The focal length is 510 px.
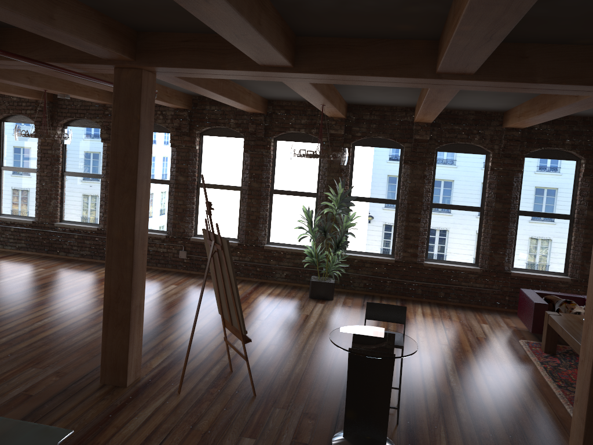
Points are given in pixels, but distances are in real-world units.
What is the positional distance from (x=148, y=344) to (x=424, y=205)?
17.2 ft

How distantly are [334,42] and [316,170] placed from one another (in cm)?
531

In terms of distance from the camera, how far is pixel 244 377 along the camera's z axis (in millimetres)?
5457

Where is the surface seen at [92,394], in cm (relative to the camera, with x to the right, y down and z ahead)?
(-192, 185, 484)

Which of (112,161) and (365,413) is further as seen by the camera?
(112,161)

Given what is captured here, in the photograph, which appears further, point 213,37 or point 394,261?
point 394,261

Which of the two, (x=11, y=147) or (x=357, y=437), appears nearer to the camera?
(x=357, y=437)

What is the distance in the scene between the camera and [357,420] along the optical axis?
4259mm

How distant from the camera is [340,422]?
4.66 metres

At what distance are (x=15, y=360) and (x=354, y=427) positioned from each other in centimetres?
368

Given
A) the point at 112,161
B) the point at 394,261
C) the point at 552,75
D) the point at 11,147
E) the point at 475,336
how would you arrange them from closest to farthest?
the point at 552,75, the point at 112,161, the point at 475,336, the point at 394,261, the point at 11,147

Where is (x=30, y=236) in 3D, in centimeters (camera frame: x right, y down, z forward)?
(-548, 77, 1056)

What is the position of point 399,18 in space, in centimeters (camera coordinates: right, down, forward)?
(72, -127, 361)

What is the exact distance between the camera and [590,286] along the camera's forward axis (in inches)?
173

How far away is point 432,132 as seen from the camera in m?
8.90

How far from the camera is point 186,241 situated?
993 centimetres

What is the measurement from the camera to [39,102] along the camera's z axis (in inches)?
397

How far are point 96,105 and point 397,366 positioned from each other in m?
7.53

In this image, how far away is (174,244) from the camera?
9948 mm

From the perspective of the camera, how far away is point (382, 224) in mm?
9374

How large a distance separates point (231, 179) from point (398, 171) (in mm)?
3141

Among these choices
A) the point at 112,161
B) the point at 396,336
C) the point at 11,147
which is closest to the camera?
the point at 396,336

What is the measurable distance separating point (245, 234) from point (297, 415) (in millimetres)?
5225
